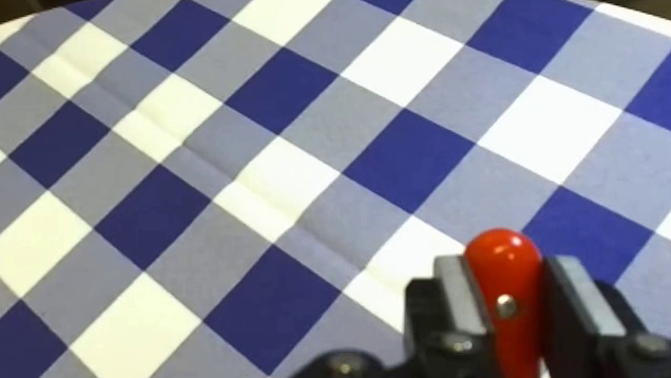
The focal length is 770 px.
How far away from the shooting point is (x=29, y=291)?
0.358 m

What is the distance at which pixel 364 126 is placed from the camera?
1.172 ft

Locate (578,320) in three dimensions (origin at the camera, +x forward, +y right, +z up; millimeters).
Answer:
(137, 44, -24)

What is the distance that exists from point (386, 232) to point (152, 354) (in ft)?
0.357

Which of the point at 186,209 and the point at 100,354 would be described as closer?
the point at 100,354

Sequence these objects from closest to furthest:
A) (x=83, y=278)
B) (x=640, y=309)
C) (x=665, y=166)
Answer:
(x=640, y=309) → (x=665, y=166) → (x=83, y=278)

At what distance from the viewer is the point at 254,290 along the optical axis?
0.322 metres

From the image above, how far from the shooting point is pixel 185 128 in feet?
1.280

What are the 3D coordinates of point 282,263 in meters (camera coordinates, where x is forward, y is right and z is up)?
(0.326, -0.022, -0.032)

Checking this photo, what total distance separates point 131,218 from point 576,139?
0.669ft

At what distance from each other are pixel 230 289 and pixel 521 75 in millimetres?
160

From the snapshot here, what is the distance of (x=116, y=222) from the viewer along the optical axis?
367 mm

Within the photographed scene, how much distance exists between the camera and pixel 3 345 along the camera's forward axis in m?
0.344

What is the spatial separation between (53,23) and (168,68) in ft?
0.331

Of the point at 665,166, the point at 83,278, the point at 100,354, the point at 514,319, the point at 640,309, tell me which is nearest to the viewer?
the point at 514,319

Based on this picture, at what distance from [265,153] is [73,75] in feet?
0.469

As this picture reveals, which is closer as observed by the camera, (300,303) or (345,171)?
(300,303)

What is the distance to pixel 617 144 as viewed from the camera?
0.312 m

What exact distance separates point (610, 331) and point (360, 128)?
23.3 centimetres

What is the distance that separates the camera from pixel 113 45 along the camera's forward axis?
0.444 m

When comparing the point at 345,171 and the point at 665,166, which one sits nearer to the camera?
the point at 665,166

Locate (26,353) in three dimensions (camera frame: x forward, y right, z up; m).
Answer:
(0.338, -0.134, -0.071)

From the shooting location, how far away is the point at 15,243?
0.379m
